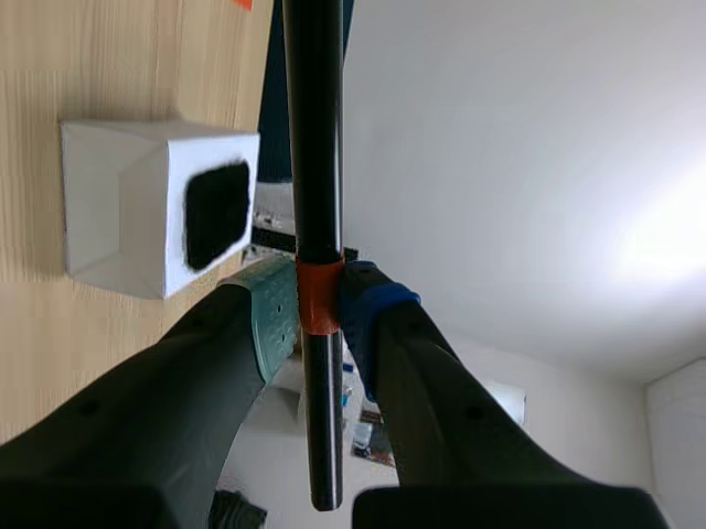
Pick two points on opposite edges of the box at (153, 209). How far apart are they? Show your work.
True span ~ 14.9 cm
Endpoints: (65, 209), (252, 209)
Span in pixels = 252 - 65 = 187 px
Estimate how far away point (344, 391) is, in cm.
251.9
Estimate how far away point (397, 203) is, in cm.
176.7
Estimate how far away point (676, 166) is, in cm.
135.1
